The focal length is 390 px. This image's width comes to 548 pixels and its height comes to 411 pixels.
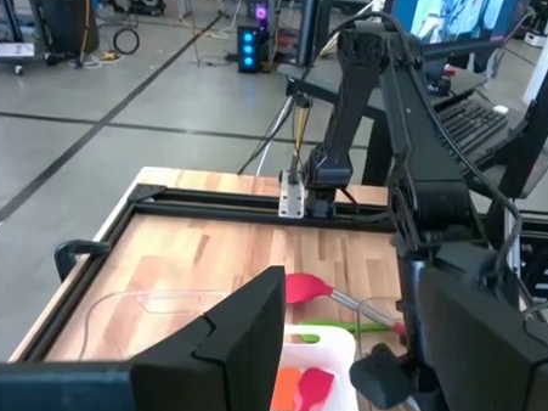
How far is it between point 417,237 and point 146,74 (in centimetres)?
400.8

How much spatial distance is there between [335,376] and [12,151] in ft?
9.146

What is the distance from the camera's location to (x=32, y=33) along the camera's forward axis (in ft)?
12.580

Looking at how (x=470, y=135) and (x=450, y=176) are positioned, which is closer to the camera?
(x=450, y=176)

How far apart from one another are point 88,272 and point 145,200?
0.200m

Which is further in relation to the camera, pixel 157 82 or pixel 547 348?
pixel 157 82

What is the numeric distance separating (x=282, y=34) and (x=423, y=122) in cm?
432.7

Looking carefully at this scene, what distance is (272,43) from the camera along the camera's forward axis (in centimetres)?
414.0

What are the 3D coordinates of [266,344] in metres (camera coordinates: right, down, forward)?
(-0.001, 0.029, 0.082)

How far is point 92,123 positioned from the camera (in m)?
3.024

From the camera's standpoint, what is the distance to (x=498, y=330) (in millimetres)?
65

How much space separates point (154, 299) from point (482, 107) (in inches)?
42.66

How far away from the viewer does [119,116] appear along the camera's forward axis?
10.304 feet

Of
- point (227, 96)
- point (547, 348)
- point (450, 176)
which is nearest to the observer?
point (547, 348)

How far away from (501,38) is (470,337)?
1451 millimetres

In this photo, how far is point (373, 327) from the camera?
22.80 inches

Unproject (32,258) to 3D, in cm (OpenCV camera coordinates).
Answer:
(-109.1, 24.2, 190.0)

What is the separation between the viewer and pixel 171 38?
4.999 metres

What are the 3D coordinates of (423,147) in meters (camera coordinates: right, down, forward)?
(0.150, -0.058, 0.380)

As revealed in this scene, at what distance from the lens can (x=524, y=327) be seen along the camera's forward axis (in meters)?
0.065

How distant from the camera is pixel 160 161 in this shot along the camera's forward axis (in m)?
2.650

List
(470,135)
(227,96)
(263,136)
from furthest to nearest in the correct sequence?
1. (227,96)
2. (263,136)
3. (470,135)

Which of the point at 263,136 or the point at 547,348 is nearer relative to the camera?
the point at 547,348
